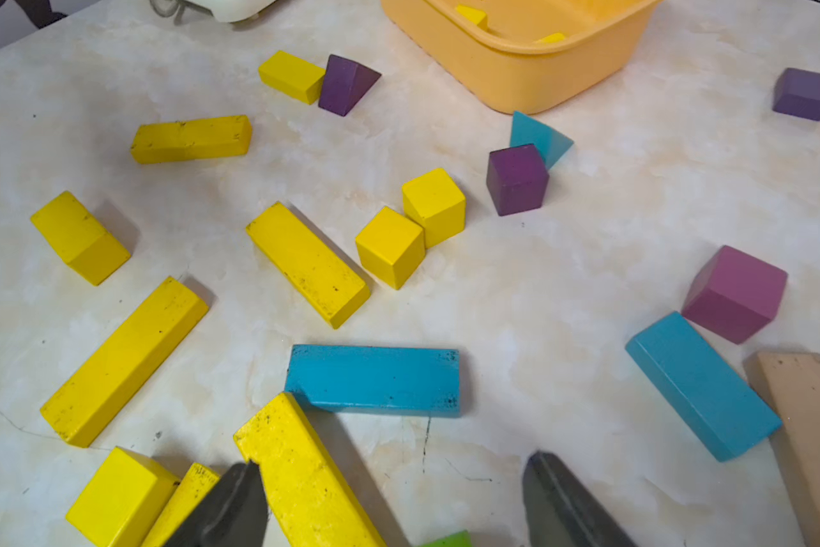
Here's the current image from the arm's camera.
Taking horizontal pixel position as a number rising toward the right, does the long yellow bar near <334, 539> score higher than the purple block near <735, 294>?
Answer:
no
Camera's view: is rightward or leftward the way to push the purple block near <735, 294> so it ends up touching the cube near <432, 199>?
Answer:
leftward
